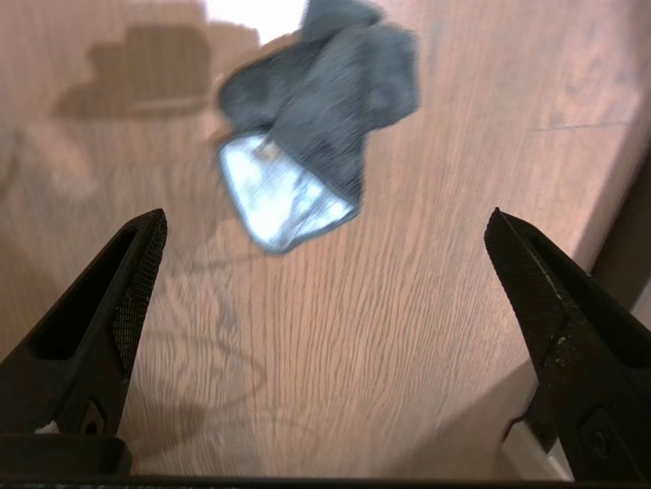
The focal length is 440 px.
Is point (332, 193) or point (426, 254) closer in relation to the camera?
point (332, 193)

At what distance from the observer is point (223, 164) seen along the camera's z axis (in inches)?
11.94

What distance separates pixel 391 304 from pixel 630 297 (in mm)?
226

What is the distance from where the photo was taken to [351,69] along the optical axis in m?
0.254

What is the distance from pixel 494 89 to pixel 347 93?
0.455ft

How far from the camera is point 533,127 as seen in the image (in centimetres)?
36.1

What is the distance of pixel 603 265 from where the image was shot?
0.462 metres

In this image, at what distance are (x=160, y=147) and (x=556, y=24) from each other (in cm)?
29.1

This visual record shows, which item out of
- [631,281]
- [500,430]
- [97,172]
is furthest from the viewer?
[500,430]

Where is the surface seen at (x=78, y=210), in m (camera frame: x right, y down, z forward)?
(-0.173, -0.024, 0.292)

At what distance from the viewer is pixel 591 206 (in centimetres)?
42.6

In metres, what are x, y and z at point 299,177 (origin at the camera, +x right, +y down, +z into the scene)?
(-0.018, -0.045, 0.289)

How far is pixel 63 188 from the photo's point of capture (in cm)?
28.2

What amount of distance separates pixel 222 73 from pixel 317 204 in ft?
0.340

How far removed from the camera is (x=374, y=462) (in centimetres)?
58.7

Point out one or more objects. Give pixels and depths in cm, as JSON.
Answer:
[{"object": "cloth", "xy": [326, 115], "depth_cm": 25.7}]

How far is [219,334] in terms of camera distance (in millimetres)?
390

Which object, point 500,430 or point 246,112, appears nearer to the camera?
point 246,112
